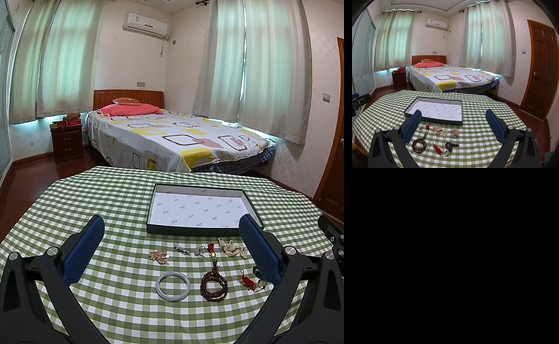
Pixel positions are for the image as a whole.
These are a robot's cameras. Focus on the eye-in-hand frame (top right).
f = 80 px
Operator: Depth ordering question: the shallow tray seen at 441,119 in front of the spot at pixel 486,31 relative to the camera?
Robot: Yep
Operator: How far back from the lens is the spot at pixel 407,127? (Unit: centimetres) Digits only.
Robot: 6.9
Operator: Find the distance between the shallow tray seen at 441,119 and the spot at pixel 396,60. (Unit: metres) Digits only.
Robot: 2.534
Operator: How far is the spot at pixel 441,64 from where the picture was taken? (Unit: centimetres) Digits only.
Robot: 245.9
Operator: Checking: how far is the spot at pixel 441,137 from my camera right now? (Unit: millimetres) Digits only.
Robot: 297
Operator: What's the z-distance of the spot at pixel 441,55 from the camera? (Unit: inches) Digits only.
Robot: 116.4
